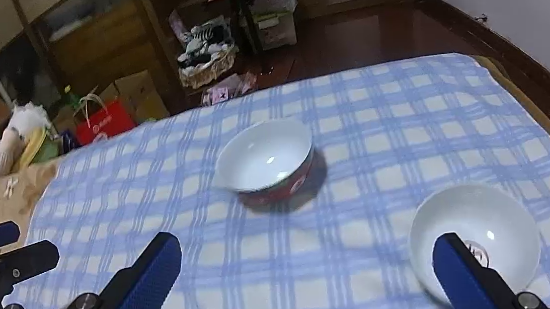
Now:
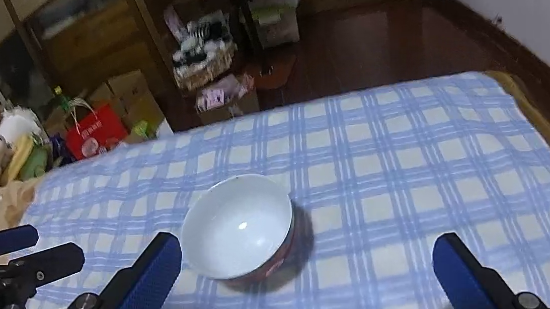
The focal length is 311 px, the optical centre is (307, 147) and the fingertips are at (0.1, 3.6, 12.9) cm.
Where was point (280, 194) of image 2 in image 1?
[300, 132]
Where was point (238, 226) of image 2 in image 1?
[264, 161]
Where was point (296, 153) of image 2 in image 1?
[307, 111]
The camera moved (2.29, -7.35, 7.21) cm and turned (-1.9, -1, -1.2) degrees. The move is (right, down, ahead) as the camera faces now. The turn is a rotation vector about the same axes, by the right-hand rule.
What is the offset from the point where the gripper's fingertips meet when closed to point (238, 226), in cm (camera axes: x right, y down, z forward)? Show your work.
In image 1: (264, 161)
Lens distortion: small
With the camera's turn undone = (264, 161) rotated by (1.9, 1, 1.2) degrees = (269, 150)
Disparity in y = 150 - 226 = -76 px
Pixels from centre = 150 - 147 = 3 px
Depth = (focal length * move down - pixels from centre * move ahead) / disparity = (311 * (-7.35) - 3 * 7.21) / (-76) = (-2285.85 - 21.63) / (-76) = -2307.48 / (-76) = 30.4 cm
Right of the camera: about -7.0 cm
Down from the camera: about 8.1 cm
From the fingertips = (right, down, depth) - fingertips = (-7.0, 8.1, 30.4) - (0.1, 3.6, 12.9) = (-7.1, 4.5, 17.5) cm
Between the fingers? no
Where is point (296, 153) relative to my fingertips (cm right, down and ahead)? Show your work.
In image 1: (307, 111)
Lens distortion: small
With the camera's turn undone = (307, 111) rotated by (1.9, 1, 1.2) degrees = (313, 101)
Disparity in y = 101 - 153 = -52 px
Pixels from centre = 101 - 147 = -46 px
Depth = (focal length * move down - pixels from centre * move ahead) / disparity = (311 * (-7.35) - (-46) * 7.21) / (-52) = (-2285.85 - (-331.66)) / (-52) = -1954.19 / (-52) = 37.6 cm
Right of the camera = (x - centre x) * depth / focal length = (296 - 307) * 37.6 / 311 = -1.3 cm
Down from the camera = (y - centre y) * depth / focal length = (153 - 147) * 37.6 / 311 = 0.7 cm
From the fingertips = (right, down, depth) - fingertips = (-1.3, 0.7, 37.6) - (0.1, 3.6, 12.9) = (-1.4, -2.9, 24.7) cm
Between the fingers? no
